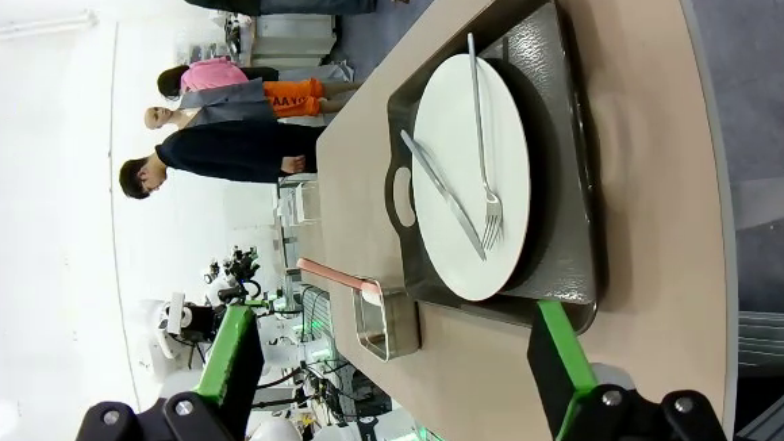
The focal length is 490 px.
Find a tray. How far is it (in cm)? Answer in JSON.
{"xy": [525, 29], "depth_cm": 42.1}
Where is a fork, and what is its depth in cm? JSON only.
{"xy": [494, 204], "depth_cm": 46.9}
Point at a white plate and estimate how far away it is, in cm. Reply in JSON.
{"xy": [446, 134], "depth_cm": 55.2}
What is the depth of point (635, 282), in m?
0.32
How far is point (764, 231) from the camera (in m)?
0.90
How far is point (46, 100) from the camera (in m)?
4.18
